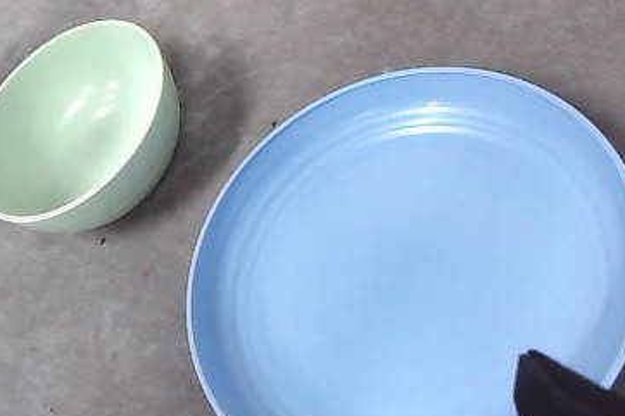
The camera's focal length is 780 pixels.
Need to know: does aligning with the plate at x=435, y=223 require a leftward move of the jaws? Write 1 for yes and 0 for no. 0
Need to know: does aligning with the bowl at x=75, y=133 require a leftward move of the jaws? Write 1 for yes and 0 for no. 1
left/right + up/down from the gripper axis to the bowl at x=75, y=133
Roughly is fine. 10 centimetres left, 8 centimetres down
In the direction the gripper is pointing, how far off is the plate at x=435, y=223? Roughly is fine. 22 centimetres
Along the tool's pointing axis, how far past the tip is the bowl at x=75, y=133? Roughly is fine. 39 centimetres
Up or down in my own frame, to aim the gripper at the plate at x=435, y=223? down
